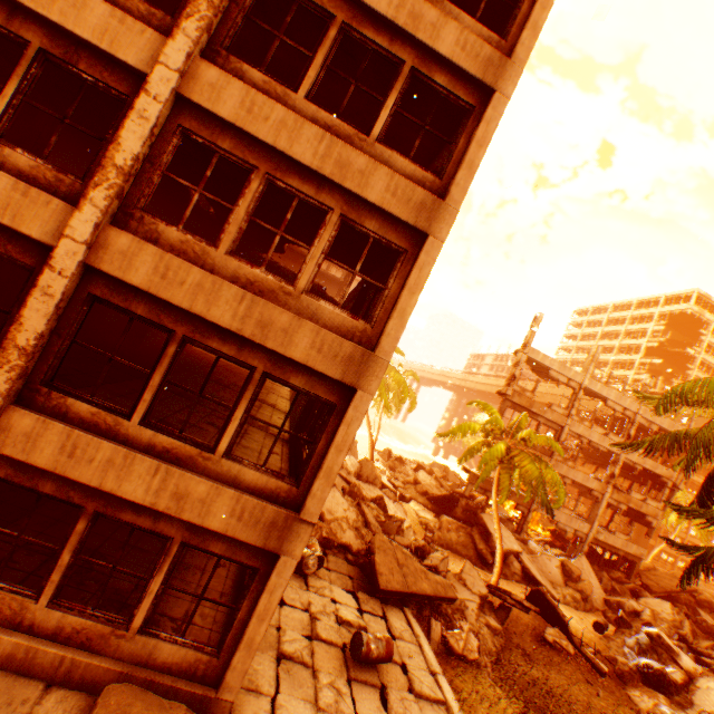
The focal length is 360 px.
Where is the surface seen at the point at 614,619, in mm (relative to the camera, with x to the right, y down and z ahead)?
(14237, 14546, 19766)

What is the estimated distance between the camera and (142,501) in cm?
552

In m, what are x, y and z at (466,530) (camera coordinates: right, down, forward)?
(6.77, 10.69, 22.00)

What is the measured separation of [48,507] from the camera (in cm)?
809

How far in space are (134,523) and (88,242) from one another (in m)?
4.39

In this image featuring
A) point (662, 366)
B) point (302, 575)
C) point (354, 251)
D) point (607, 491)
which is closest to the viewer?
point (354, 251)

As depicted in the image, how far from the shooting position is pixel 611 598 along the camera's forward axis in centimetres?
2127

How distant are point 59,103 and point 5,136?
16.6 feet

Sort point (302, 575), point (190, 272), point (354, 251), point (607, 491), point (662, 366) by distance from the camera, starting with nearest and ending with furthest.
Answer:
point (190, 272), point (354, 251), point (302, 575), point (607, 491), point (662, 366)

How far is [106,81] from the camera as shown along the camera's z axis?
217 inches

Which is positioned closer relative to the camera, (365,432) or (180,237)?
(180,237)

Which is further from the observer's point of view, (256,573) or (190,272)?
(256,573)

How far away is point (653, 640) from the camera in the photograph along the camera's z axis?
16.3 m

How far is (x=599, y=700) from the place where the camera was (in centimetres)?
1230

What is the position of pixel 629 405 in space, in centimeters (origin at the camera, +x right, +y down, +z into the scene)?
(1941, 345, 2541)

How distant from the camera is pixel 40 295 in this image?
519 cm

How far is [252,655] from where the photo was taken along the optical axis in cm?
584

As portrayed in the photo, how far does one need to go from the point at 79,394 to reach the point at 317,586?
8479 millimetres

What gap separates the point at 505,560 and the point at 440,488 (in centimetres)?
900

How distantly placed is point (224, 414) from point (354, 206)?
7293mm

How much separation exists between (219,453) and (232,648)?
3.25m

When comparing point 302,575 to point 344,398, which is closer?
point 344,398

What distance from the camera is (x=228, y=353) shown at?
19.2 feet
